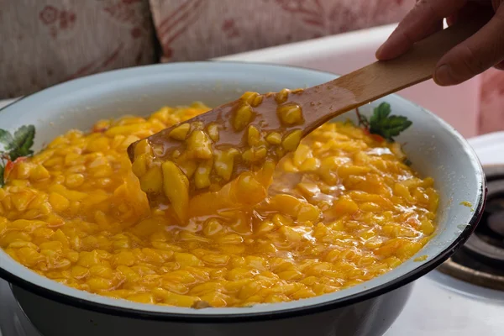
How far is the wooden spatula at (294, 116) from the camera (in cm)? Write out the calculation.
Edges: (136, 176), (481, 25)
Actual size: about 33.1 cm
Size in the image = sqrt((481 - 136)^2 + (176 - 25)^2) = 377 px
Focal length: about 1200 px
Distance from the camera = focal length * actual size / size in the image = 1200 * 33.1 / 377 = 105.4 cm
